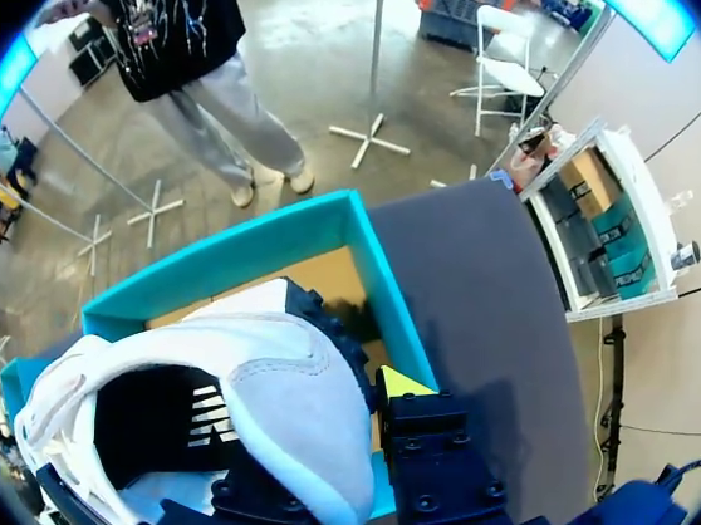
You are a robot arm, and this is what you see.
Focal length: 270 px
Query: Note to self: check how much farther point [236, 116] is from the camera than point [447, 284]. [cm]
Result: Around 36.9 cm
Query: distance from camera to point [408, 317], in cm?
Result: Around 20.9 cm
Query: i need the depth for point [305, 112]
[cm]
Result: Around 146.3 cm
Query: Does the camera see point [244, 269] from a shorter distance than point [341, 140]?
Result: Yes
Query: In the actual world, point [364, 129] is how far from point [447, 284], in cm?
Result: Around 133.5 cm
